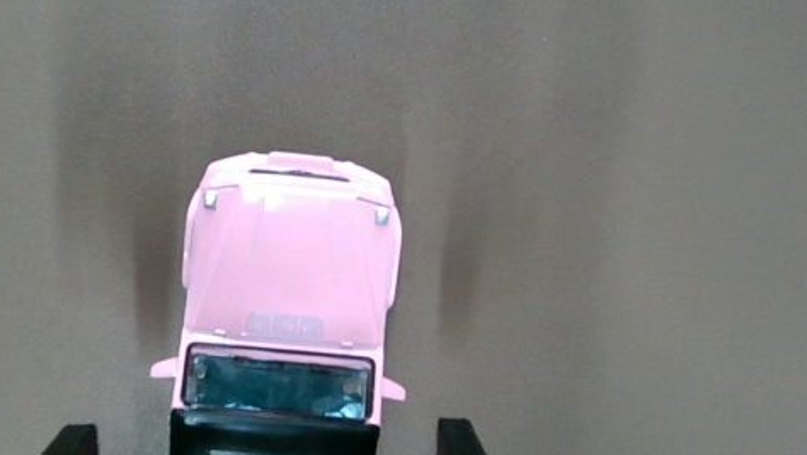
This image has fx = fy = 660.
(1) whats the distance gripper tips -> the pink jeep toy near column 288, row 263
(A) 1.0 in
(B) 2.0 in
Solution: B
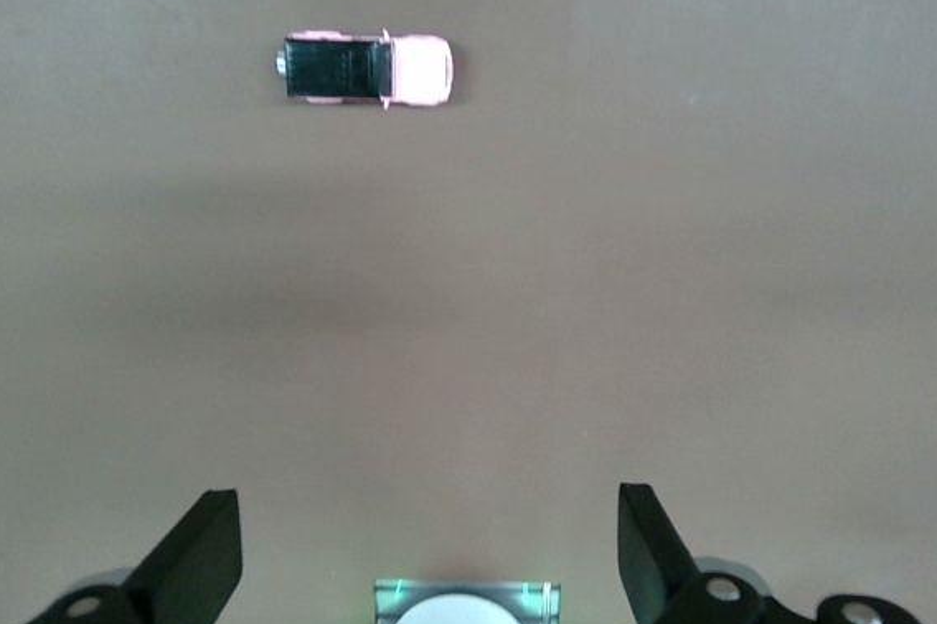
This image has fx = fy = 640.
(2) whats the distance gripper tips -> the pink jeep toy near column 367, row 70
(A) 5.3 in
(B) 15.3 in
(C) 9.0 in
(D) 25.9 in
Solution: B
